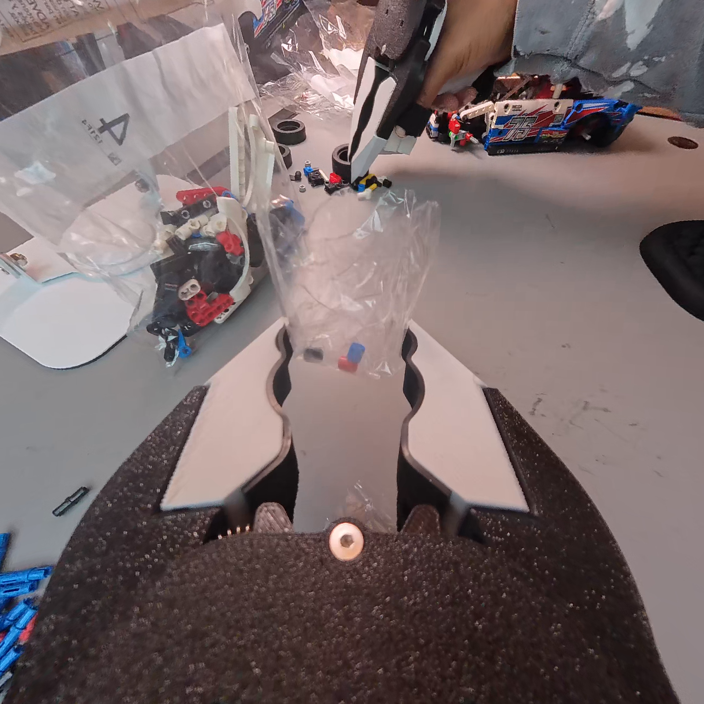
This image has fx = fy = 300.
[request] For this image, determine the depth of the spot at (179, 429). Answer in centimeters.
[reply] 7.7
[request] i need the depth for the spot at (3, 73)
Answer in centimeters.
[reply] 13.3
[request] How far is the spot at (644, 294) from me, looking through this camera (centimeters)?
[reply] 25.5
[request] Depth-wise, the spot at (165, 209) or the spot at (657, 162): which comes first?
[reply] spot at (165, 209)
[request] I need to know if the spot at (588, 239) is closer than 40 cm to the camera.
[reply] Yep
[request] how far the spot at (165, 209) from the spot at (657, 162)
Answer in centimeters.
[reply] 56.1
